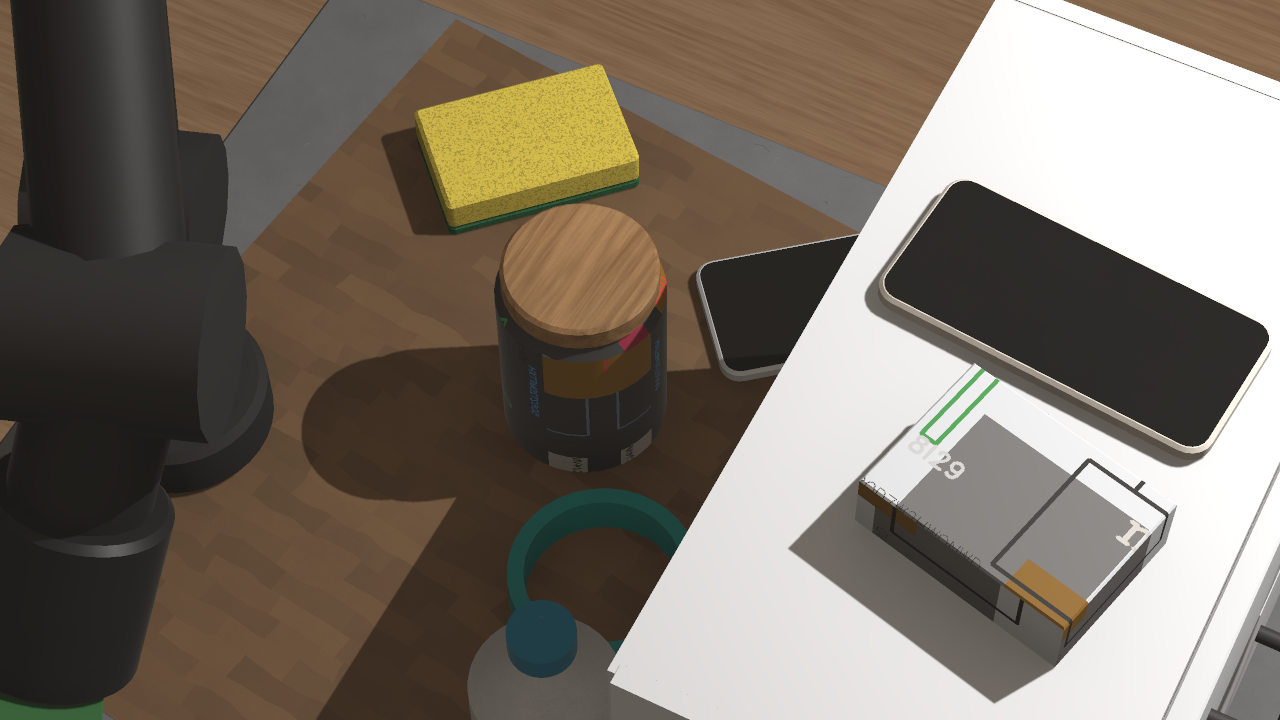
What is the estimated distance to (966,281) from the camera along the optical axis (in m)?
1.138

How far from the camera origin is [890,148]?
8.383ft

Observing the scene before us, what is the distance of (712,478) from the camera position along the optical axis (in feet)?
4.701

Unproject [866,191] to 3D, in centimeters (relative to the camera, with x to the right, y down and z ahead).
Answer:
(12.0, -8.9, 152.9)

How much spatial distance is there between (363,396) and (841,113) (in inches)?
46.69

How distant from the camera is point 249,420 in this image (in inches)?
55.70

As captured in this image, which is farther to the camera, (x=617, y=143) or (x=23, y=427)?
(x=617, y=143)

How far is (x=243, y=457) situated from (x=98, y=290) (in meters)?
0.432

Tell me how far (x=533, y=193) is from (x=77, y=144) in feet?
1.685

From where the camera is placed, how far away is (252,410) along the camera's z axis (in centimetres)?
141.7

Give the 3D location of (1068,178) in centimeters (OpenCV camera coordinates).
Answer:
(17.5, -7.4, 117.6)

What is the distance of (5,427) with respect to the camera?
7.884 feet

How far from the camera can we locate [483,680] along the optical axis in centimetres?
123.8

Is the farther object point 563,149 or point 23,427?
point 563,149

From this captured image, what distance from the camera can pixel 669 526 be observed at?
139.0 centimetres

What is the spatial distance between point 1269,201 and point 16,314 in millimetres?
503

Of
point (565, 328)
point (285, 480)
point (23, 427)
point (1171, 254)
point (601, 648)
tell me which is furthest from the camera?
point (285, 480)
